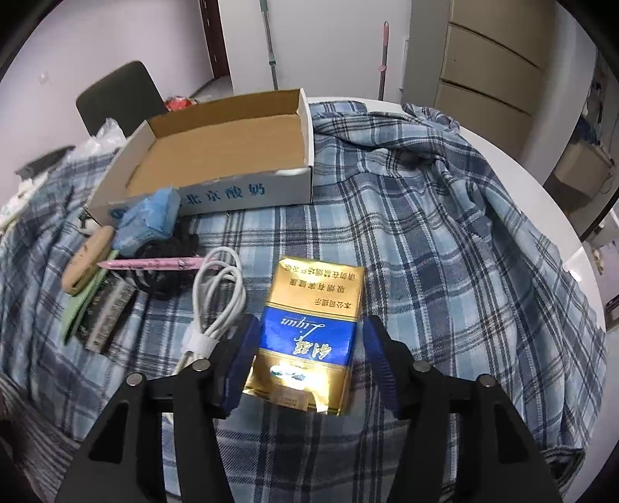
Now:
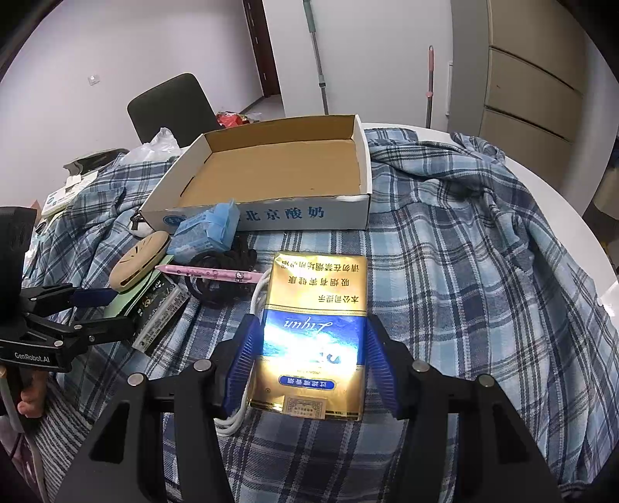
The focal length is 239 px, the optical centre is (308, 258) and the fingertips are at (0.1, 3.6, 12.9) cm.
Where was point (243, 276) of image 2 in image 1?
[186, 262]
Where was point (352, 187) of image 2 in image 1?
[295, 161]
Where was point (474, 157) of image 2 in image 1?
[424, 125]
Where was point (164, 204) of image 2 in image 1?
[109, 198]
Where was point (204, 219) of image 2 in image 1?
[143, 208]
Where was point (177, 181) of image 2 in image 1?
[121, 172]
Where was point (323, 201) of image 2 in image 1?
[262, 176]
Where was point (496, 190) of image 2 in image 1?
[449, 157]
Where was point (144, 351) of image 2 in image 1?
[100, 351]
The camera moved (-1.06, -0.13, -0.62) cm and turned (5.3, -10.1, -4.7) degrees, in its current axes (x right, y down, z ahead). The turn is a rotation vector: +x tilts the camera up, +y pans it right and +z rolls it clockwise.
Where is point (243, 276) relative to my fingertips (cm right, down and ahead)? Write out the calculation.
Match in image 1: (186, 262)
Lens distortion: too large to triangulate
Depth by eye ≈ 16.3 cm
Right of the camera ≈ -4.6 cm
Down from the camera ≈ 1.2 cm
From the fingertips = (right, down, depth) - fingertips = (-4.6, 1.2, 16.3) - (0.1, 3.6, 12.9) = (-4.7, -2.4, 3.4) cm
Between the fingers? no
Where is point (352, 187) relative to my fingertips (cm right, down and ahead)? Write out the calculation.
Match in image 1: (295, 161)
Lens distortion: small
With the camera's turn undone = (295, 161) rotated by (-5.3, 10.1, 4.7) degrees = (344, 186)
Shift in x = 344 - 352 = -8 px, too small to triangulate
Depth by eye ≈ 24.1 cm
Right of the camera ≈ 4.6 cm
Down from the camera ≈ -7.4 cm
From the fingertips = (right, down, depth) - fingertips = (4.6, -7.4, 24.1) - (0.1, 3.6, 12.9) = (4.5, -11.0, 11.2) cm
Between the fingers? no
